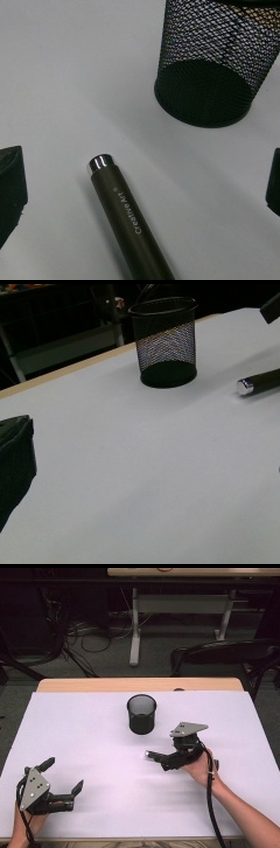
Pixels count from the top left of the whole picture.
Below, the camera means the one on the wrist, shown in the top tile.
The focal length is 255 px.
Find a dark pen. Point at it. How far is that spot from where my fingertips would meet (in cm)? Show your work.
Where the fingertips would meet: at (143, 154), depth ≈ 11.2 cm
Dark pen: at (127, 224), depth ≈ 13.4 cm
Forward = object depth - fingertip depth = 13.4 - 11.2 = 2.2 cm
Right of the fingertips ≈ -0.6 cm
Down from the fingertips ≈ 3.8 cm
Straight-line distance = √(forward² + right² + down²) = √(2.2² + (-0.6)² + 3.8²) = 4.4 cm
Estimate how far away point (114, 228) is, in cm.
13.8
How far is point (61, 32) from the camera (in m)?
0.290
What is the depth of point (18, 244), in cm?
14.6
